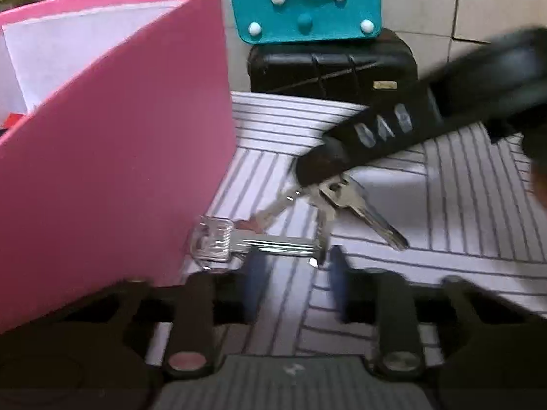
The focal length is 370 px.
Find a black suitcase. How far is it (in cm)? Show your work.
Pixel: (359, 70)
Edges: (250, 82), (415, 61)
Apparent size = sqrt((415 - 250)^2 + (82 - 61)^2) = 166 px
Physical size: about 34.3 cm
Depth = focal length * physical size / apparent size = 370 * 34.3 / 166 = 76.5 cm
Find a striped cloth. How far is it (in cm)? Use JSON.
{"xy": [457, 193], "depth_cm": 20.6}
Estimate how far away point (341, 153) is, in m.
0.114
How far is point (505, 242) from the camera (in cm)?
17.6
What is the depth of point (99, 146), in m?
0.100
